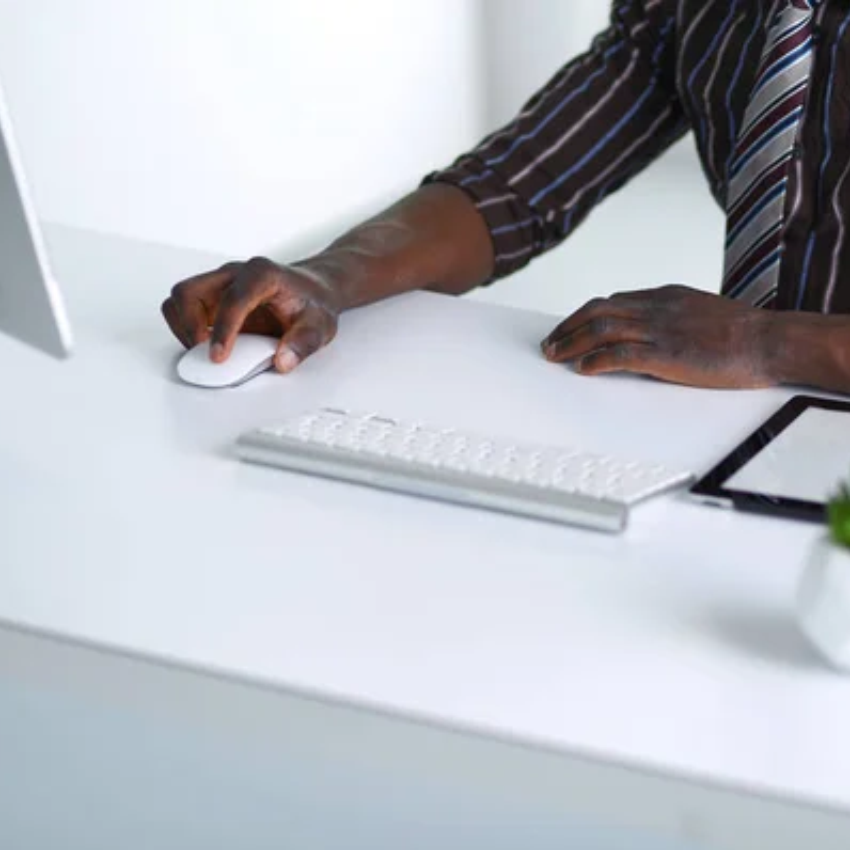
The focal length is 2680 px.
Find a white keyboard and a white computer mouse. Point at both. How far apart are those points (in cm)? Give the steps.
White keyboard: at (460, 468), depth ≈ 162.0 cm
White computer mouse: at (233, 366), depth ≈ 182.3 cm
Gap across the image ≈ 17.0 cm
Depth gap = 182.3 - 162.0 = 20.3 cm
Straight-line distance = √(gap across the image² + depth gap²) = √(17.0² + 20.3²) = 26.5 cm
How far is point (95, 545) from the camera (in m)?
1.576
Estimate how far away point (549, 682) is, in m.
1.422
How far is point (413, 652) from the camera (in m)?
1.449
